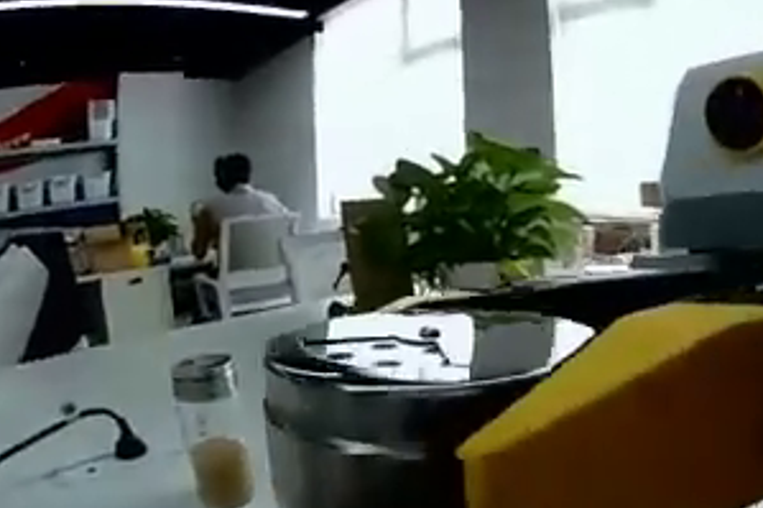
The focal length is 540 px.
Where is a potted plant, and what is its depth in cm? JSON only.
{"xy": [470, 223], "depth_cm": 89.9}
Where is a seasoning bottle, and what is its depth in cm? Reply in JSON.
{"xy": [205, 381], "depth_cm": 38.9}
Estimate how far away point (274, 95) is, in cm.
460.3
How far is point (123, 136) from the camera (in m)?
4.248
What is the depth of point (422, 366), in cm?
7.0
